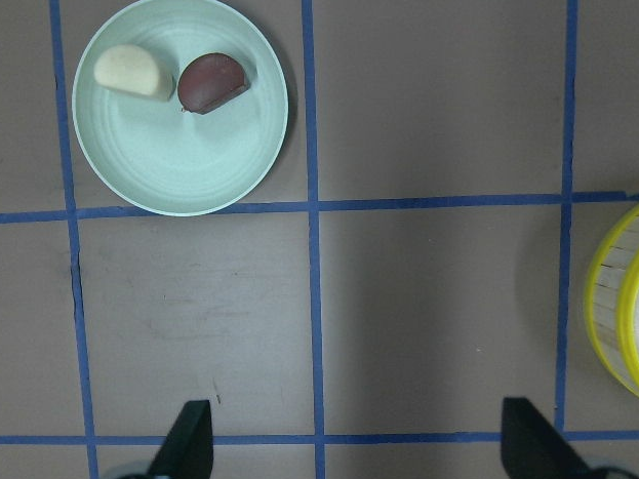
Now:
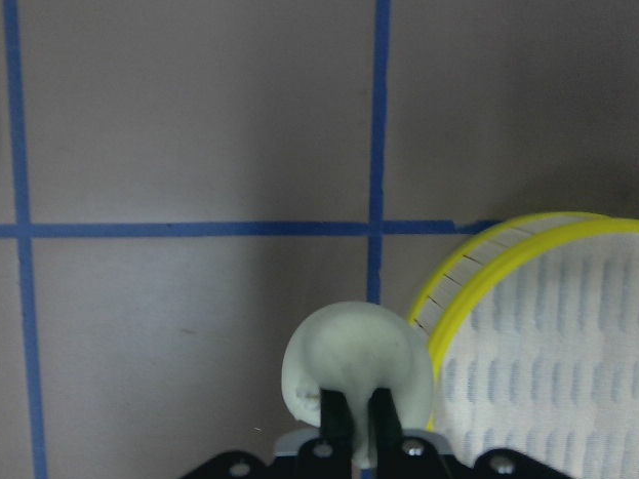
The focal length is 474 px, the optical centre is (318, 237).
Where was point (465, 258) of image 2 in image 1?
[638, 217]
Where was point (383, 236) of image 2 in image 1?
[572, 204]
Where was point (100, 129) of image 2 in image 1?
[369, 133]
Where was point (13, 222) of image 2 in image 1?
[306, 200]
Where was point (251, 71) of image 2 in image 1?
[478, 88]
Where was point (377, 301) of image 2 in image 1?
[568, 251]
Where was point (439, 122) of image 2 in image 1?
[614, 119]
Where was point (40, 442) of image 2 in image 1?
[317, 361]
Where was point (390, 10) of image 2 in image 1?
[578, 41]
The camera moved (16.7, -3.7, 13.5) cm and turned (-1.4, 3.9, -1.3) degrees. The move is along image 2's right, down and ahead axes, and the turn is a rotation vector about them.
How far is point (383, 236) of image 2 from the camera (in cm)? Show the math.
Same point in image 1: (572, 204)
Lens distortion: small
With the camera's turn undone = (572, 204) rotated by (1.4, -3.9, 1.3) degrees = (533, 199)
Disparity in x = 533 − 383 = 150 px
Pixels from centre = 533 − 318 = 215 px
Depth = (focal length × move right − pixels from centre × move ahead) / disparity = (474 × 16.7 − 215 × 13.5) / 150 = (7915.8 − 2902.5) / 150 = 5013.3 / 150 = 33.4 cm
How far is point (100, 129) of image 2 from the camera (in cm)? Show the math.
Same point in image 1: (369, 133)
Lens distortion: small
With the camera's turn undone = (369, 133) rotated by (1.4, -3.9, 1.3) degrees = (339, 122)
Disparity in x = 339 − 100 = 239 px
Pixels from centre = 339 − 318 = 21 px
Depth = (focal length × move right − pixels from centre × move ahead) / disparity = (474 × 16.7 − 21 × 13.5) / 239 = (7915.8 − 283.5) / 239 = 7632.3 / 239 = 31.9 cm
